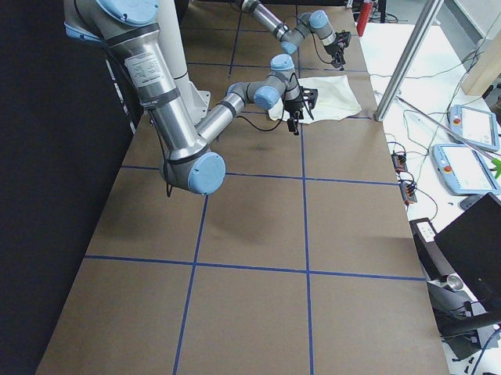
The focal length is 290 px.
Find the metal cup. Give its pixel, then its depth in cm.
(455, 282), 106.3 cm
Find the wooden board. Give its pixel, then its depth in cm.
(486, 72), 160.0 cm
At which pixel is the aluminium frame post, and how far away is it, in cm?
(403, 67), 119.0 cm
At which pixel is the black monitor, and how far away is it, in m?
(473, 241), 0.860 m
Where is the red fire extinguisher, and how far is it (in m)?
(365, 13), 1.969 m
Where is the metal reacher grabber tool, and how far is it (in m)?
(495, 167), 1.328 m
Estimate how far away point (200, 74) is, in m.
1.654
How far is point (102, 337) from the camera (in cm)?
88.8
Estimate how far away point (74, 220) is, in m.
1.042
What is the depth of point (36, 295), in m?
0.878
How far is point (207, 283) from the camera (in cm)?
98.1
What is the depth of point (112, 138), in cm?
126.5
